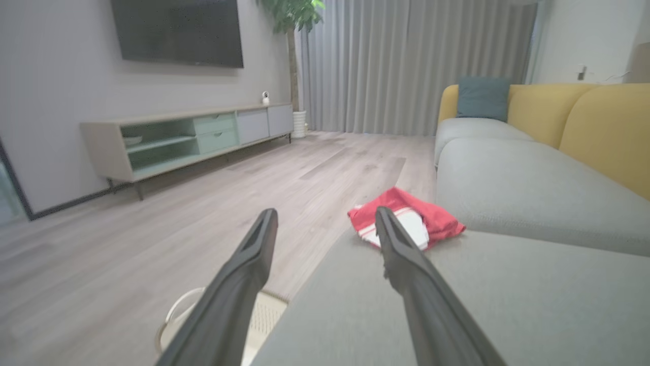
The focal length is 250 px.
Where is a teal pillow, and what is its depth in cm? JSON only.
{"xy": [484, 92], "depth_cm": 235.6}
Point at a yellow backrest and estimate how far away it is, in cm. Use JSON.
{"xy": [542, 102], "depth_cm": 159.8}
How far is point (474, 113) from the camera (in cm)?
238.3
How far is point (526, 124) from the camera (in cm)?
179.9
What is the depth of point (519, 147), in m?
1.191
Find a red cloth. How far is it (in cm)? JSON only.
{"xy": [443, 225], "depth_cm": 44.6}
